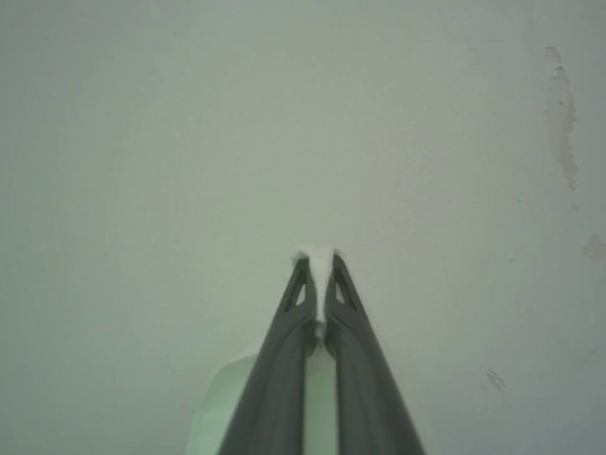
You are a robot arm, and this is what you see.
**Question:** What's the distance from my viewpoint to the point at 506,67? I need it in metres. No need to be exact. Return JSON.
**Answer:** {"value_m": 0.16}

**Question:** What distance separates the point at 212,316 from the camera? I need it in metres. No need to be exact. Return JSON.
**Answer:** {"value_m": 0.15}

**Question:** Which of these is closer to the viewer: the point at 433,31 or the point at 33,370? Return JSON.
**Answer:** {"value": "point at 33,370"}

**Question:** Quick check: how far is the point at 212,316 from the point at 433,31? I need it in metres. No need to be exact. Return JSON.
**Answer:** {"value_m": 0.19}

